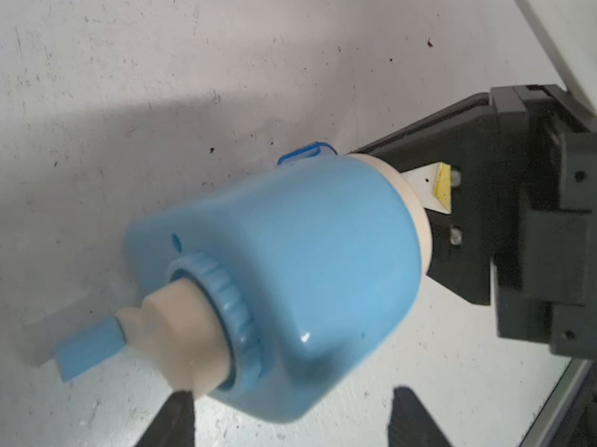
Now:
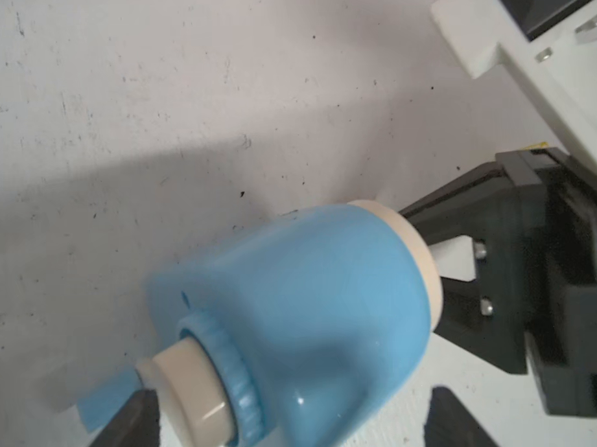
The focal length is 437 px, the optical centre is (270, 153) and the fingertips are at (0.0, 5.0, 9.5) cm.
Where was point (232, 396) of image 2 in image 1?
[231, 334]
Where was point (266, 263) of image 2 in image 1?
[267, 205]
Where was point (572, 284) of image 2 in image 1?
[535, 209]
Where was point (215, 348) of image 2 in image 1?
[214, 287]
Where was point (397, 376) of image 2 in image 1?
[392, 320]
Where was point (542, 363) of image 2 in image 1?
[500, 288]
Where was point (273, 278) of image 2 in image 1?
[276, 220]
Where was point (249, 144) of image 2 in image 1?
[218, 100]
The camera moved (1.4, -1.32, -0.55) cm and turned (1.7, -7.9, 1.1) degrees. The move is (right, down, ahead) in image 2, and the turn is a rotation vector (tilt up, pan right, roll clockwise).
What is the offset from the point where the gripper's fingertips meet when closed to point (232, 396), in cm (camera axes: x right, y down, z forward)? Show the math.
Same point in image 1: (231, 334)
Lens distortion: small
Corrected for the turn = (231, 334) rotated by (-1.7, 7.9, -1.1) degrees = (295, 349)
Disparity in x = 295 - 232 = 63 px
Pixels from centre = 295 - 270 = 25 px
Depth = (focal length * move right - pixels from centre * move ahead) / disparity = (437 * 1.4 - 25 * (-0.55)) / 63 = (611.8 - (-13.75)) / 63 = 625.55 / 63 = 9.9 cm
Right of the camera ≈ -0.9 cm
Down from the camera ≈ 5.2 cm
Offset = (right, down, depth) - fingertips = (-0.9, 5.2, 9.9) - (0.0, 5.0, 9.5) = (-0.9, 0.2, 0.4) cm
Between the fingers? yes
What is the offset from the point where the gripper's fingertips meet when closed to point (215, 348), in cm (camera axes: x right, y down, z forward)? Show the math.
Same point in image 1: (214, 287)
Lens distortion: small
Corrected for the turn = (214, 287) rotated by (-1.7, 7.9, -1.1) degrees = (277, 301)
Disparity in x = 277 - 215 = 62 px
Pixels from centre = 277 - 270 = 7 px
Depth = (focal length * move right - pixels from centre * move ahead) / disparity = (437 * 1.4 - 7 * (-0.55)) / 62 = (611.8 - (-3.85)) / 62 = 615.65 / 62 = 9.9 cm
Right of the camera ≈ -1.3 cm
Down from the camera ≈ 4.2 cm
Offset = (right, down, depth) - fingertips = (-1.3, 4.2, 9.9) - (0.0, 5.0, 9.5) = (-1.3, -0.8, 0.4) cm
Between the fingers? maybe
